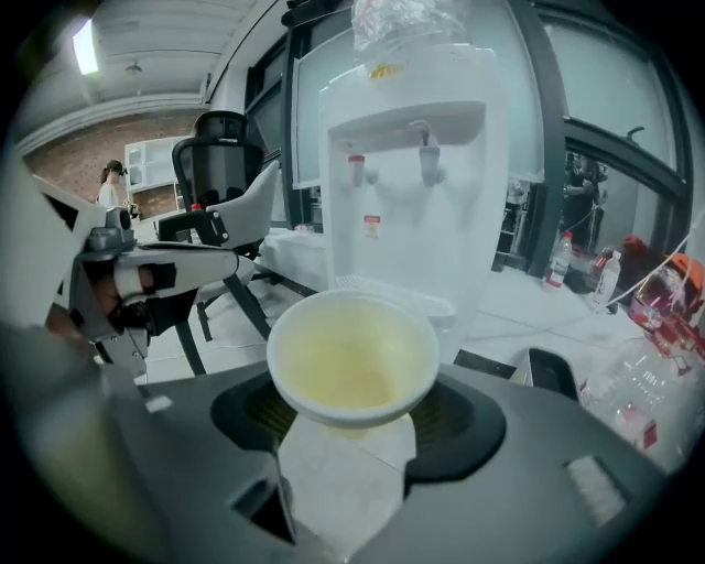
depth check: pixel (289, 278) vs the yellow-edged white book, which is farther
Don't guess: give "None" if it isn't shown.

None

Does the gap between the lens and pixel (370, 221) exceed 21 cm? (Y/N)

Y

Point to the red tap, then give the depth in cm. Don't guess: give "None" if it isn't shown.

(355, 169), 22.0 cm

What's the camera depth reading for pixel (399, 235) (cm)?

26.8

